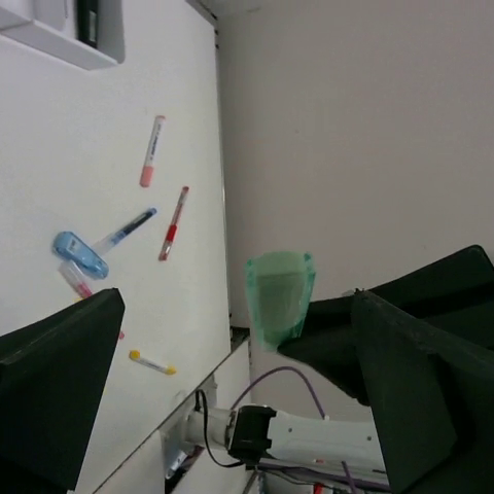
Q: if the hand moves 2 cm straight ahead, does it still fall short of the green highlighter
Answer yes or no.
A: No
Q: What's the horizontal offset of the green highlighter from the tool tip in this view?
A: 1.8 cm right
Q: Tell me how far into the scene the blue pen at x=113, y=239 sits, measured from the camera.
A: 52.4 cm
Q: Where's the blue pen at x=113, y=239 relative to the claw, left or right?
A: Left
